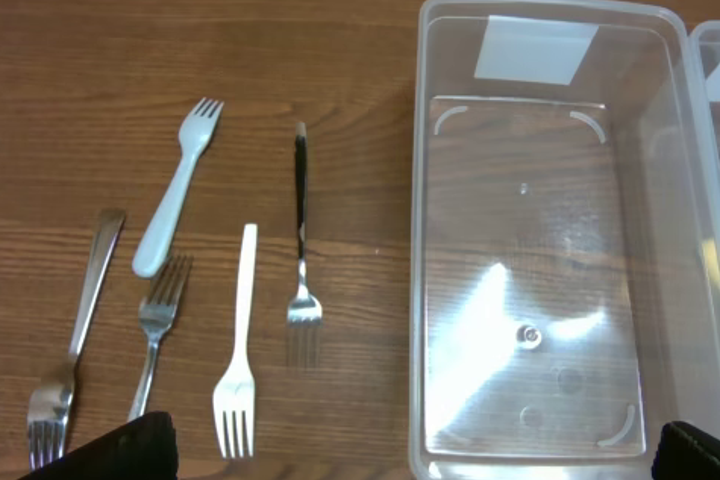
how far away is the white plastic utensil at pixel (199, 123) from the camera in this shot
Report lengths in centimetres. ~39.4 cm
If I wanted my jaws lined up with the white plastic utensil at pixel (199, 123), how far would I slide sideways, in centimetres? 17.7 cm left
